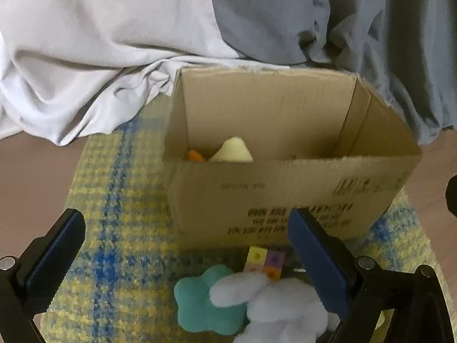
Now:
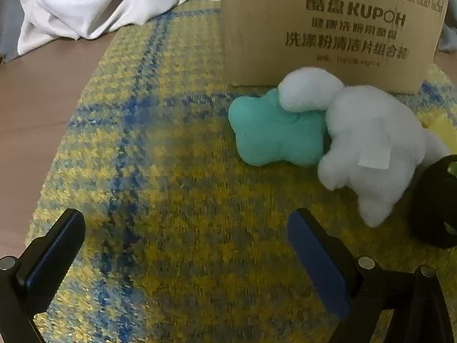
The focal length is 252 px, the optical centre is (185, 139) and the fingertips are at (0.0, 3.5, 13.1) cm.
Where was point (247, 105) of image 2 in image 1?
[187, 290]
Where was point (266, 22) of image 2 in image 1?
[209, 223]
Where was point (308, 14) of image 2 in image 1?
[249, 218]
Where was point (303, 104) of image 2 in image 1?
[226, 305]
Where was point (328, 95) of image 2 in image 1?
[248, 297]
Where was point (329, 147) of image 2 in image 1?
[244, 330]
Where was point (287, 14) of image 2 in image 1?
[229, 219]
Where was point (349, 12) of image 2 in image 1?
[291, 212]
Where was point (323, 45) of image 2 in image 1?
[263, 231]
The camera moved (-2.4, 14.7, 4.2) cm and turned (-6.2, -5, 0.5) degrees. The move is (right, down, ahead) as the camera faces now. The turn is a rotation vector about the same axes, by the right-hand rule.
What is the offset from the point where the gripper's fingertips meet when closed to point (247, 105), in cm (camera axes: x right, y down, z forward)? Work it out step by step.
Same point in image 1: (187, 290)
Lens distortion: too large to triangulate
Depth by eye ≈ 18.3 cm
Right of the camera ≈ 4.7 cm
Down from the camera ≈ -2.5 cm
Offset = (right, down, depth) - fingertips = (4.7, -2.5, 18.3) - (0.0, 3.5, 13.1) = (4.7, -6.0, 5.2) cm
Would closing now pinch that exact spot? no
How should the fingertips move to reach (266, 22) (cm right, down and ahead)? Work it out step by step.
Same point in image 1: (209, 223)
Lens distortion: too large to triangulate
Depth by eye ≈ 18.2 cm
Right of the camera ≈ 6.6 cm
Down from the camera ≈ -9.5 cm
Offset = (right, down, depth) - fingertips = (6.6, -9.5, 18.2) - (0.0, 3.5, 13.1) = (6.6, -13.0, 5.1) cm
Would closing now pinch that exact spot? no
